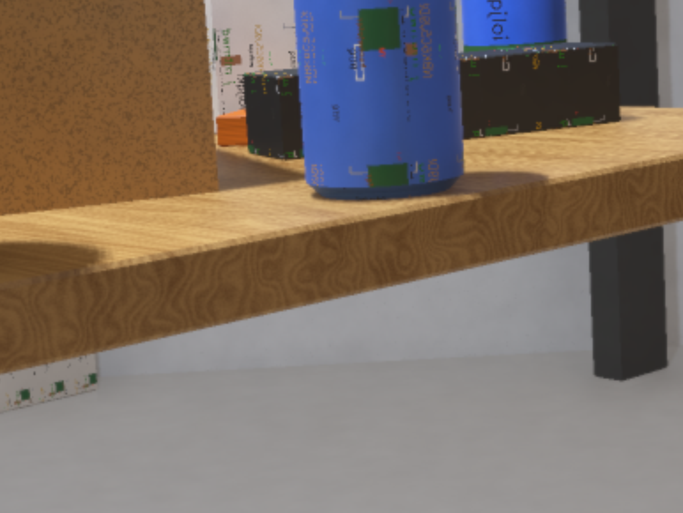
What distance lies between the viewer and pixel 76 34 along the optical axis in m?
0.762

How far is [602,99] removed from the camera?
965 mm

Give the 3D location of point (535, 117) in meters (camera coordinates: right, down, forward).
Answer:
(0.100, -0.072, 0.949)

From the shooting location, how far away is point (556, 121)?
955 mm

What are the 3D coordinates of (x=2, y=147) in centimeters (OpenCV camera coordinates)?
(-14.1, -4.5, 75.7)

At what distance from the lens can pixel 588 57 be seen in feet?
3.142

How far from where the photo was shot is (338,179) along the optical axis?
2.401 ft

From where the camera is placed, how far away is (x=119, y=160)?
77.5 centimetres

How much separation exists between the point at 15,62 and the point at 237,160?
0.180 meters

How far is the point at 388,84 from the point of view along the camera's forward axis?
2.362 feet

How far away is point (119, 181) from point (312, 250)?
13.2 centimetres

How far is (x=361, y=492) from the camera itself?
293.2 centimetres
